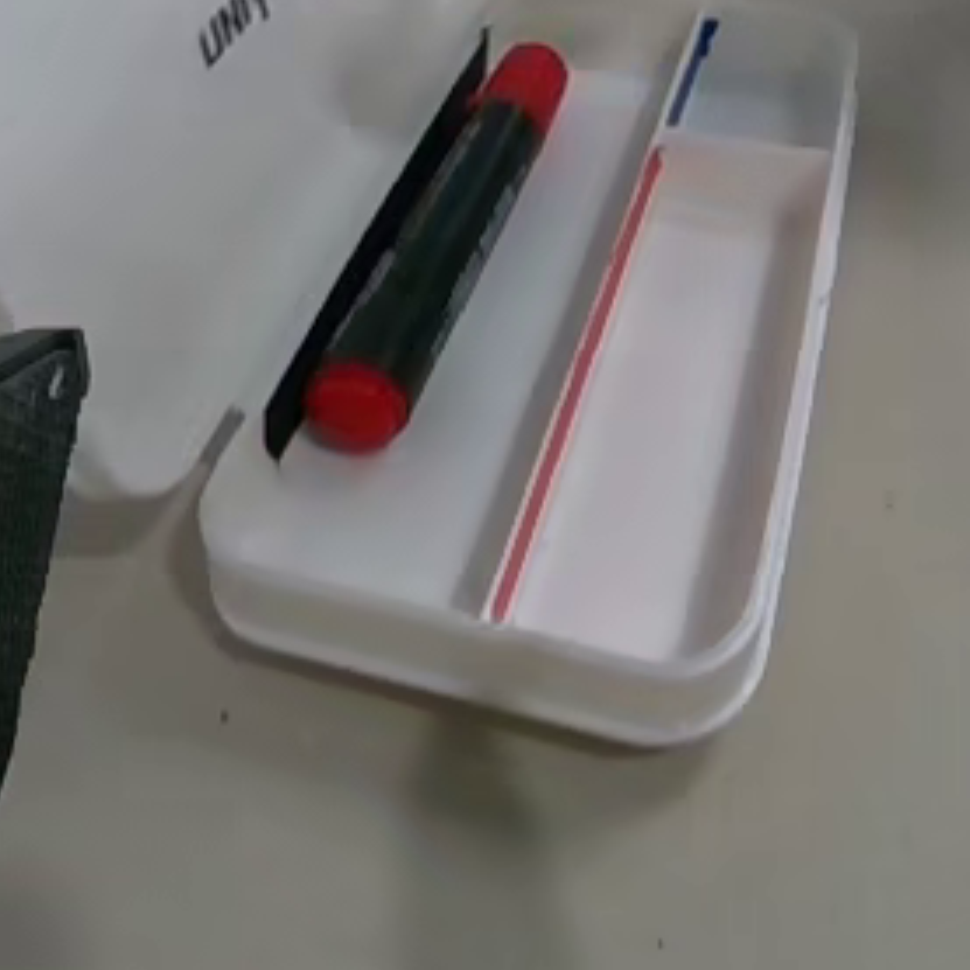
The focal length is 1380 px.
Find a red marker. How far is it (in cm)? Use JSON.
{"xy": [372, 372], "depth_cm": 21.8}
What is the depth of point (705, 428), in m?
0.237
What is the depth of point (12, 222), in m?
0.176
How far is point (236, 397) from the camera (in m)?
0.215
